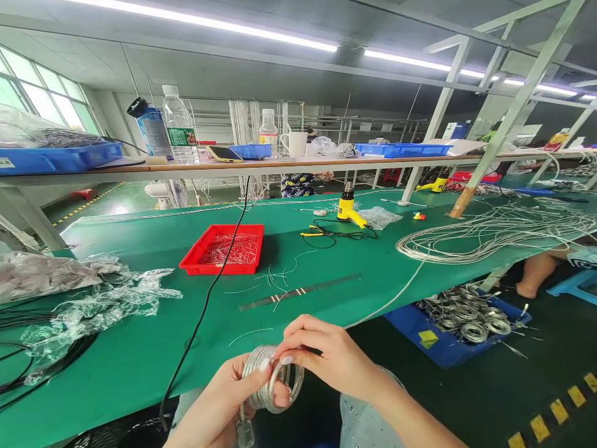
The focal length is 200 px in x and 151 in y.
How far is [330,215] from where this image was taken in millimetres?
1257

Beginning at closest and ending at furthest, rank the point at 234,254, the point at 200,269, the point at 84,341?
the point at 84,341
the point at 200,269
the point at 234,254

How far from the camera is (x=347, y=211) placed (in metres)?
1.139

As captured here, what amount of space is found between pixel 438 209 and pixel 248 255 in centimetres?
133.8

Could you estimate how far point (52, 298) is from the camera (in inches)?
21.44

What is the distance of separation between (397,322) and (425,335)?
0.150 meters

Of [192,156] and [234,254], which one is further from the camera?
[234,254]

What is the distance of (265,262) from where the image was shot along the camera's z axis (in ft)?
2.462

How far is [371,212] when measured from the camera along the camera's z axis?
1288mm

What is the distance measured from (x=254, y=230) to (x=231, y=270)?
309mm

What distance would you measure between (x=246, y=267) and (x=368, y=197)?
1.228 m

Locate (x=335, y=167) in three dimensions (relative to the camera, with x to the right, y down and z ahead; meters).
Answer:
(0.289, -0.595, 1.653)

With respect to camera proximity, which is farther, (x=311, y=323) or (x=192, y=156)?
(x=192, y=156)

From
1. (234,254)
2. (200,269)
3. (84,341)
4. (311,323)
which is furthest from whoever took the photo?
(234,254)

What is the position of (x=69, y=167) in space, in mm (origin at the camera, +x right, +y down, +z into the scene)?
(-472, -153, 387)

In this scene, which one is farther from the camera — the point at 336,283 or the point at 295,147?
the point at 295,147

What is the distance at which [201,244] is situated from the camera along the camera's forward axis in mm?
772

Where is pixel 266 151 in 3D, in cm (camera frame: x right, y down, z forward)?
(-10.8, -31.6, 66.8)

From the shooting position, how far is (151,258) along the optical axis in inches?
41.17

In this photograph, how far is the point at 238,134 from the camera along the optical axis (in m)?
2.251

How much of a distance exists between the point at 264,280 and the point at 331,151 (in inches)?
26.45

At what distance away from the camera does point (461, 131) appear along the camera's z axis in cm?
372.3

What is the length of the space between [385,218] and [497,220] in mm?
682
